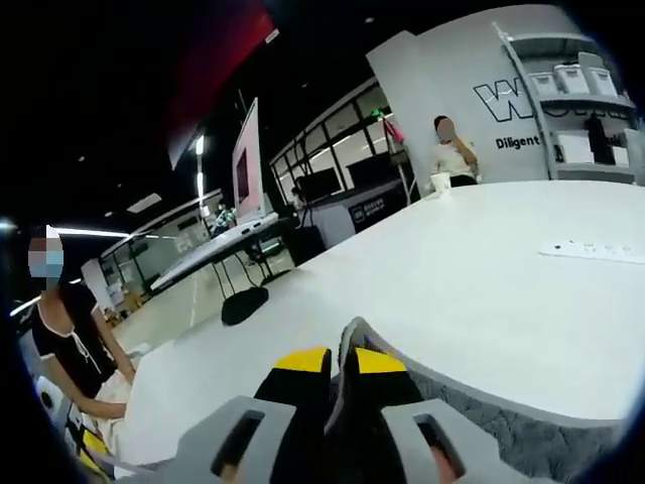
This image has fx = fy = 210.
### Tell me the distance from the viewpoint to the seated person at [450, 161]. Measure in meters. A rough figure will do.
1.66 m.

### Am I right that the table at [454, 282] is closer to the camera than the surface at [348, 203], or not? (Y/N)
Y.

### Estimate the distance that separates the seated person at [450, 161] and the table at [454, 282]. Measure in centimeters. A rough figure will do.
195 cm.

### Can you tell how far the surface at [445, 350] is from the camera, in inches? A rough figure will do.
6 in.

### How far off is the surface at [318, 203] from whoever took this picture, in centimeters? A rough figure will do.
257 cm.

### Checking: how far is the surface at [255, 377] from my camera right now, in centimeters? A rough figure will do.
18 cm.

